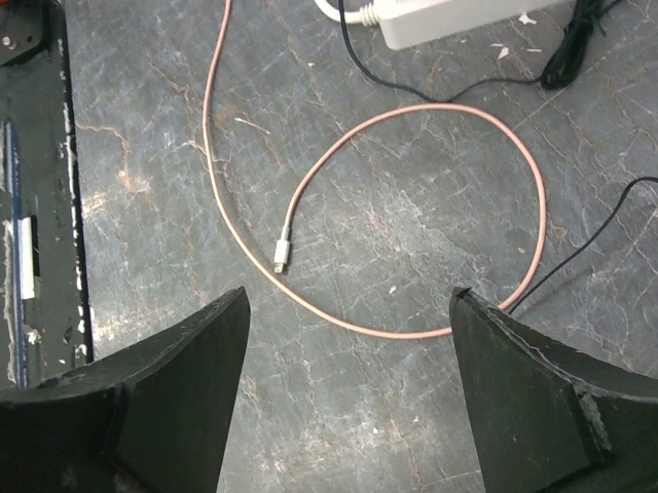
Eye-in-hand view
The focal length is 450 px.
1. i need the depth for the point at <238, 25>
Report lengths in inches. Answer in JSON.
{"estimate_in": 13.5}
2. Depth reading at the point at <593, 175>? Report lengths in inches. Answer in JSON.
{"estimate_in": 9.1}
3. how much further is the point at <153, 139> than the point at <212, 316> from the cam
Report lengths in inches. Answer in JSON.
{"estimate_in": 9.2}
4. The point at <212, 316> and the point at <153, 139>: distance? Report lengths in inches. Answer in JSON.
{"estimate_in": 10.8}
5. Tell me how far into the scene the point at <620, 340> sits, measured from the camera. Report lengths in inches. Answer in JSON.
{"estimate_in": 8.3}
